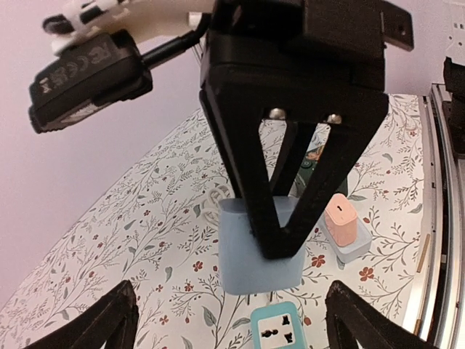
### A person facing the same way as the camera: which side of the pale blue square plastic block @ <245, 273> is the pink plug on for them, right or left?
Right.

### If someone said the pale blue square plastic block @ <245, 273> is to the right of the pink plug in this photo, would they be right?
No.

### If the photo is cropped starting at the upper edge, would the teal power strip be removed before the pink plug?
No.

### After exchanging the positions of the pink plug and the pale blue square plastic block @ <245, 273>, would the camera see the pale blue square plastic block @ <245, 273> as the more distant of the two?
Yes.

